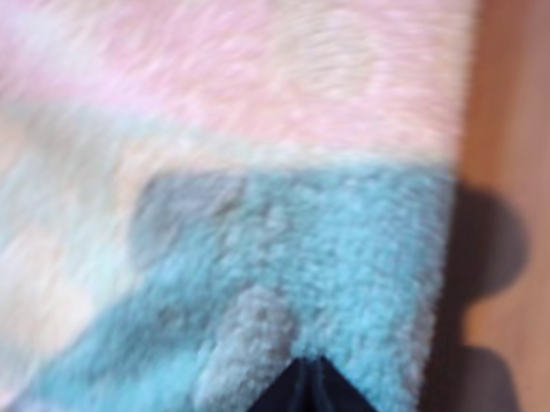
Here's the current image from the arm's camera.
Give an estimate of the distance between the spot at 196,361 and the spot at 367,37. Report lengths in millimetres. Digits only. Answer: 88
Camera distance of the spot at 299,34? Report lengths in millimetres. Digits only. Answer: 150
Is it more than 300 mm from the camera to the spot at 366,215? Answer yes or no. Answer: no
how far away is the spot at 367,37 from the camera in this shot
Report lengths in millimetres. Digits only. Answer: 146
Please tell me the depth of the spot at 501,48 as seen from the camera. Report lengths in millimetres. Digits only. Answer: 138
please estimate depth for the spot at 86,180
Report lengths in millimetres. Digits only. Answer: 154
